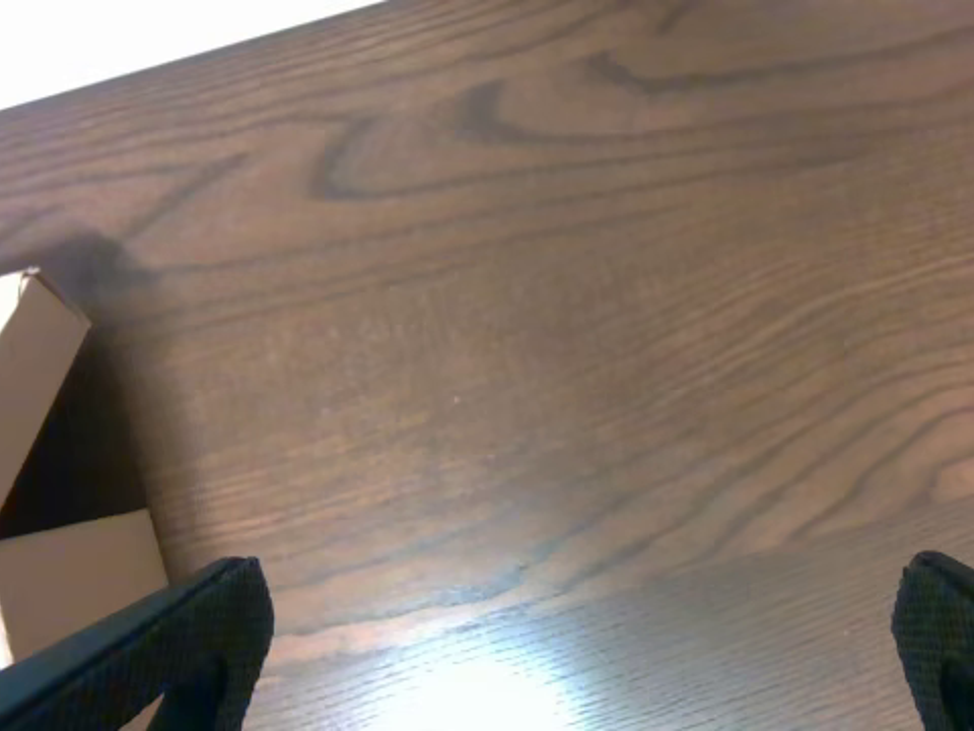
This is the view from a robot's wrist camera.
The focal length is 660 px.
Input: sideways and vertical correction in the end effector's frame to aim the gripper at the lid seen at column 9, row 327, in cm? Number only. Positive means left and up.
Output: 27.0, -4.2
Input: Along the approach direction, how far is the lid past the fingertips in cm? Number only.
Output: 21.3
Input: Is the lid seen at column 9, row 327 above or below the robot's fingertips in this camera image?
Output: above
